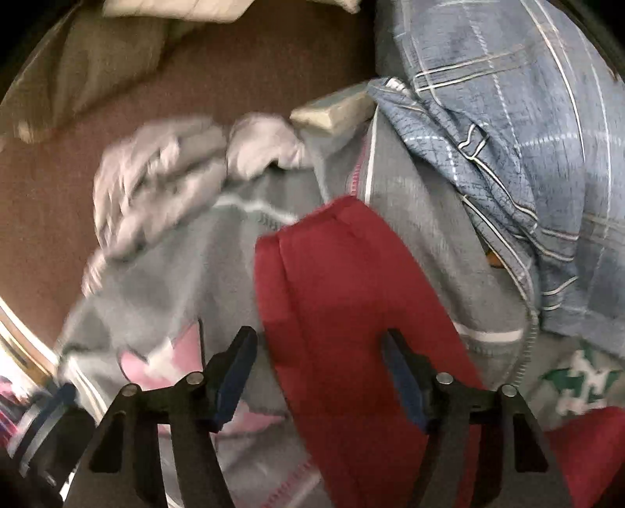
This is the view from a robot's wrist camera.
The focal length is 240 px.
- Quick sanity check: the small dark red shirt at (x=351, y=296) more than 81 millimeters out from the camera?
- Yes.
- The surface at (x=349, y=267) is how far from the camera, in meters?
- 0.111 meters.
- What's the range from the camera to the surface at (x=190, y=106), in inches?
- 7.9 inches.
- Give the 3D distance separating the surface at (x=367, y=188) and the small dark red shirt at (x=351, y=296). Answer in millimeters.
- 67 millimeters.
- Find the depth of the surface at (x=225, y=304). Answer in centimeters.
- 11.8 centimeters.
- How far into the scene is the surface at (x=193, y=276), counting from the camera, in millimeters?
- 128 millimeters.
